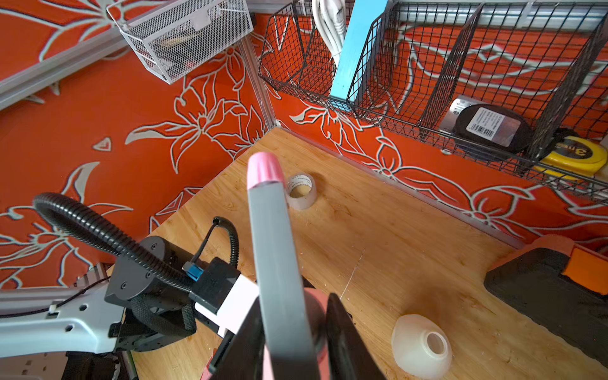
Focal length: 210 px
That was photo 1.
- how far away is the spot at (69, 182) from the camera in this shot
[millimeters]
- 530 millimetres
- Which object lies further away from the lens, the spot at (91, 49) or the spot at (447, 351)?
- The spot at (91, 49)
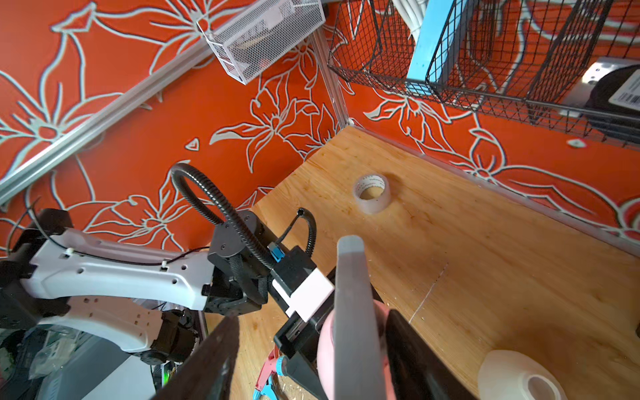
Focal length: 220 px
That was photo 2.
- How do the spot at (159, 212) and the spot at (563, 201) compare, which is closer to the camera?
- The spot at (563, 201)
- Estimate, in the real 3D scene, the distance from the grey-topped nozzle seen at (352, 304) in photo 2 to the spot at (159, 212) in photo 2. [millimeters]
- 771 millimetres
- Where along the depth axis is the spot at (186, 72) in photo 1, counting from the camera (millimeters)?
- 479 millimetres
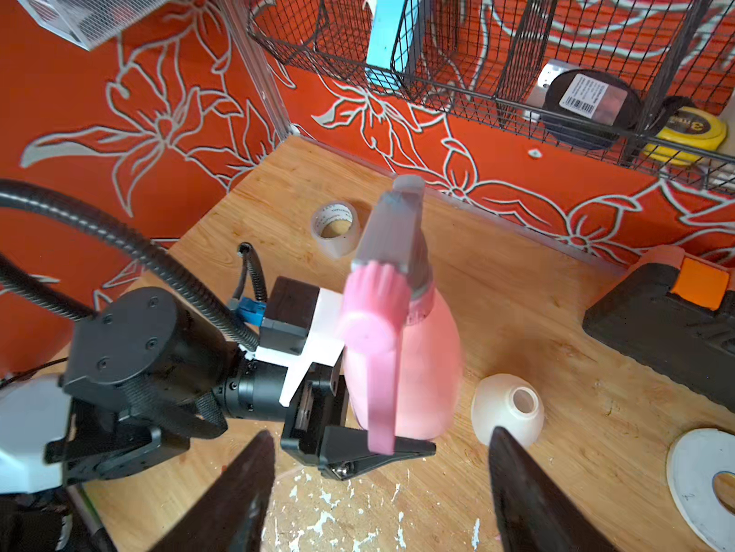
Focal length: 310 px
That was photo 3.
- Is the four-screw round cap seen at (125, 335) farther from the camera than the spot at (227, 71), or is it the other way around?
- The spot at (227, 71)
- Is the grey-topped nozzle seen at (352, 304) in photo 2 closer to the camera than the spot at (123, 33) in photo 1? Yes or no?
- Yes
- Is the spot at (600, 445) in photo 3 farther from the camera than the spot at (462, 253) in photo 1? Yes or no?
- No
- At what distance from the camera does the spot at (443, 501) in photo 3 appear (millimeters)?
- 391 millimetres
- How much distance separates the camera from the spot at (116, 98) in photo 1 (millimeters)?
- 528 millimetres
